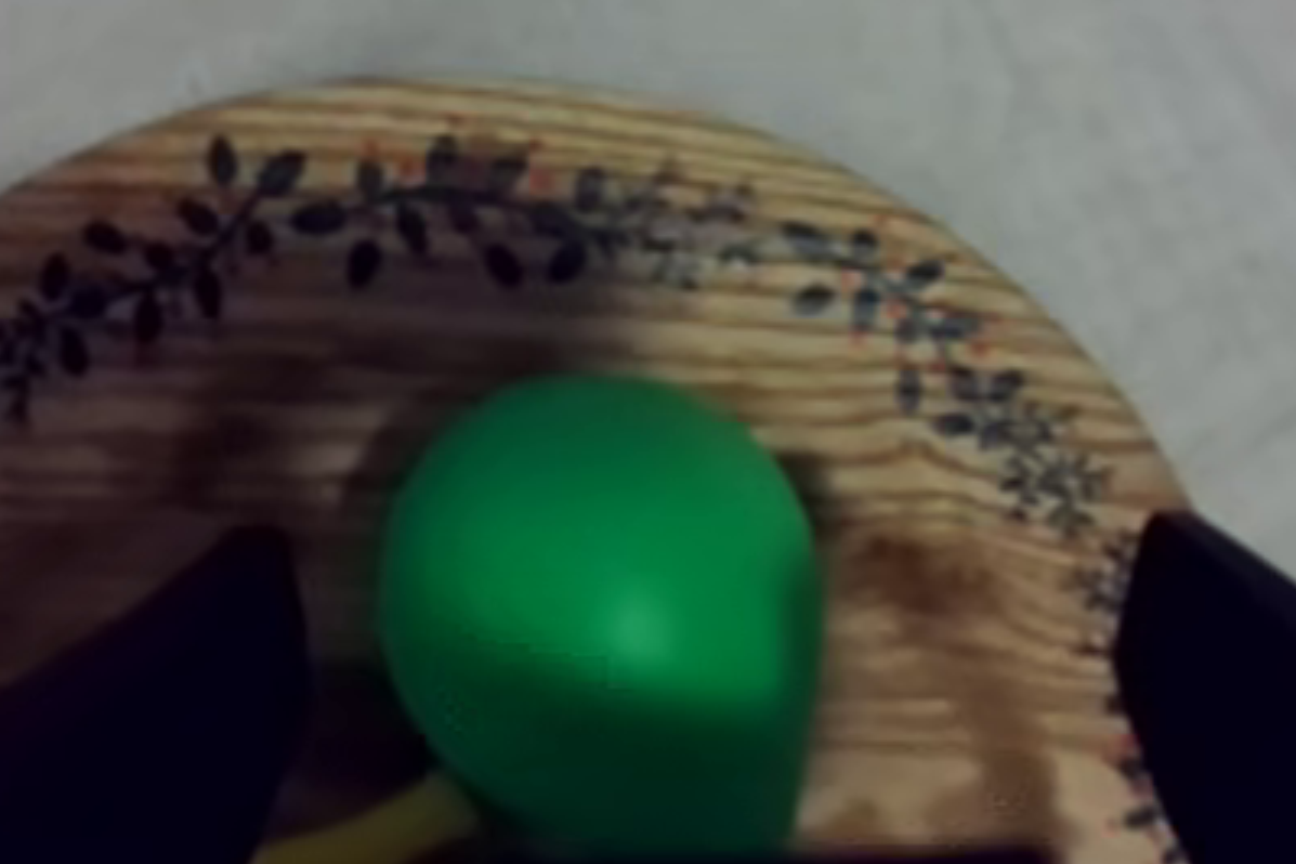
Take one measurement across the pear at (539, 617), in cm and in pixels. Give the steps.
Physical size ~ 6.2 cm
Edges: (378, 617), (820, 617)
Apparent size = 820 - 378 = 442 px
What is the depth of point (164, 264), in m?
0.200
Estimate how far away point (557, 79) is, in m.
0.227
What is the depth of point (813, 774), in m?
0.219
